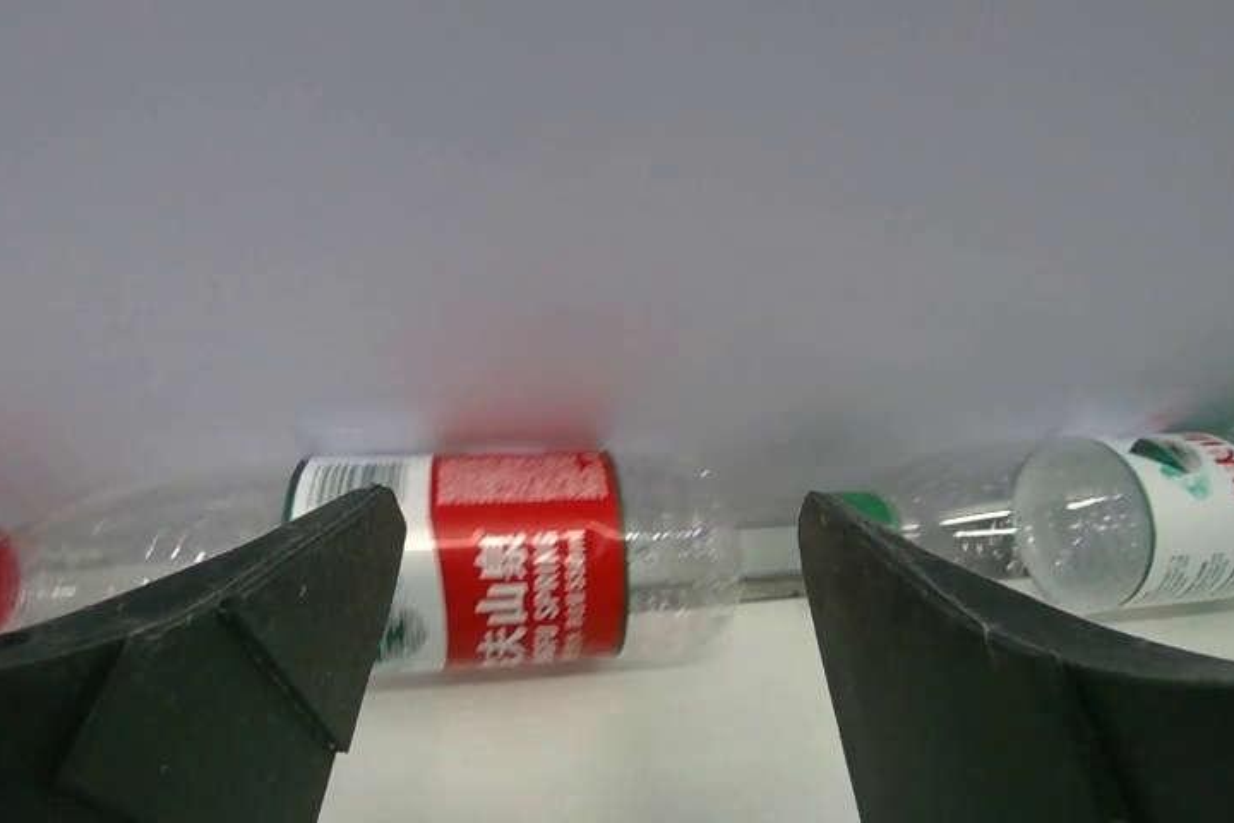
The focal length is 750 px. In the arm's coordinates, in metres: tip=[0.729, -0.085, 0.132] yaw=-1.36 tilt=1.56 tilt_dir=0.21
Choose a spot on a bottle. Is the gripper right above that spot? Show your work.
Bottle: at (1162, 518)
Going straight down, the gripper lands at: (564, 654)
Error right in the picture ~ 0.198 m
Error up in the picture ~ 0.049 m
Picture right, in the arm's axes = (cos(yaw), sin(yaw)) = (cos(-1.36), sin(-1.36)) = (0.209, -0.978)
Picture up, in the arm's axes = (-sin(yaw), cos(yaw)) = (0.978, 0.209)
Move = error right * picture right + error up * picture up = 0.198 * (0.209, -0.978) + 0.049 * (0.978, 0.209) = (0.089, -0.183) m
New position = tip + move = (0.729, -0.085) + (0.089, -0.183) = (0.818, -0.268) m
Distance to move = sqrt(0.089**2 + (-0.183)**2) = 0.203 m
Lined up (within 0.02 m)? 0.203 >= 0.02, so no
